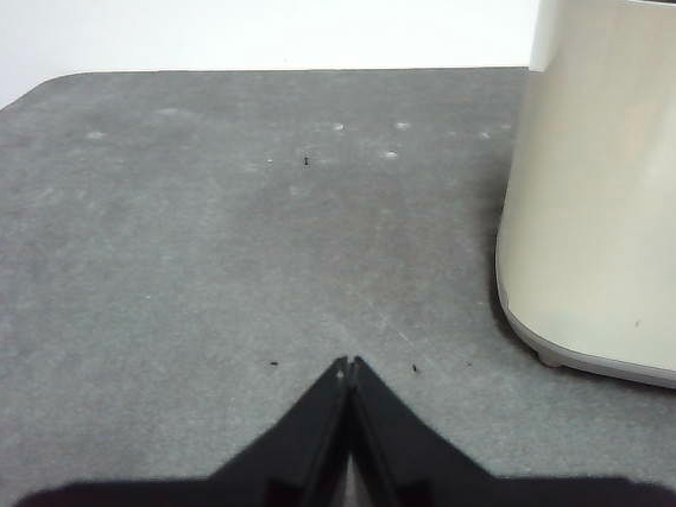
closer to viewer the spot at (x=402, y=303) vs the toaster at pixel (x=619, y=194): the toaster at pixel (x=619, y=194)
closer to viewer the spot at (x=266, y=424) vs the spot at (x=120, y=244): the spot at (x=266, y=424)
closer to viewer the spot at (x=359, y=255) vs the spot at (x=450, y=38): the spot at (x=359, y=255)
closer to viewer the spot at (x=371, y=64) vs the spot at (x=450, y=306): the spot at (x=450, y=306)
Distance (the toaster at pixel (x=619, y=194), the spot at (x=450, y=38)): 547 millimetres
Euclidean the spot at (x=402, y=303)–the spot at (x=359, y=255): 54 millimetres
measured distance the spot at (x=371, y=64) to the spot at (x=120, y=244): 451 millimetres
